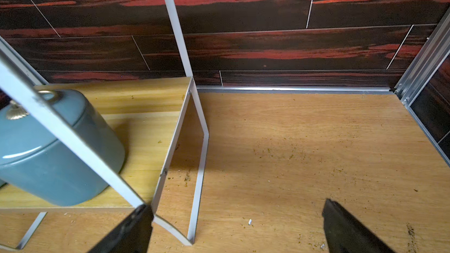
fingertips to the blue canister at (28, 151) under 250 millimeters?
yes
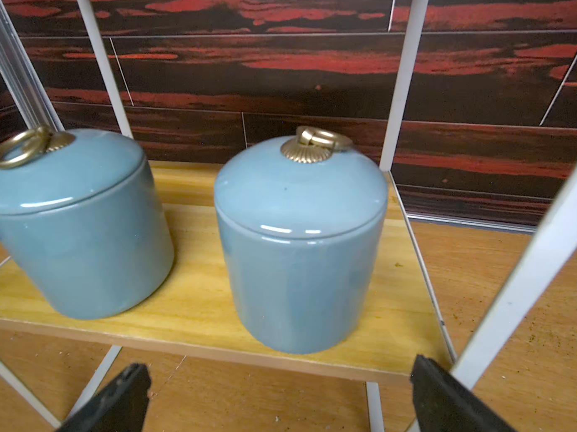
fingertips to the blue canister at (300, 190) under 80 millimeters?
yes
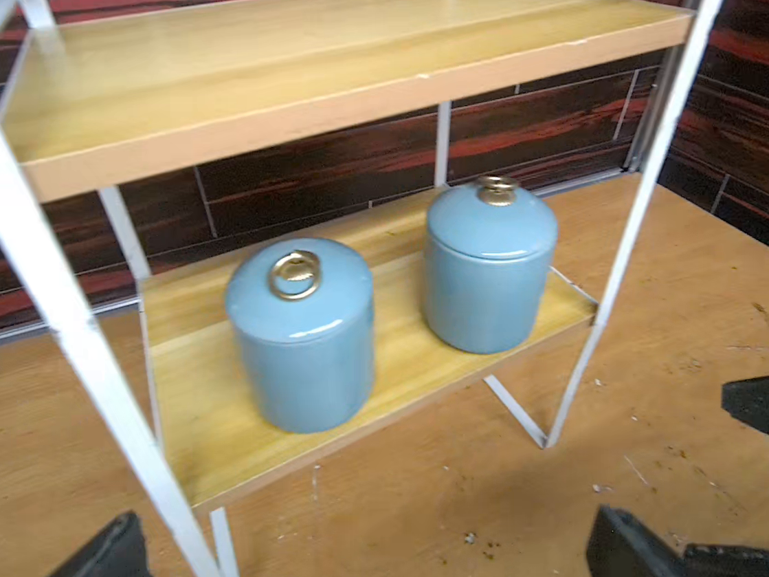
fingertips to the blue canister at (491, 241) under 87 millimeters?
no
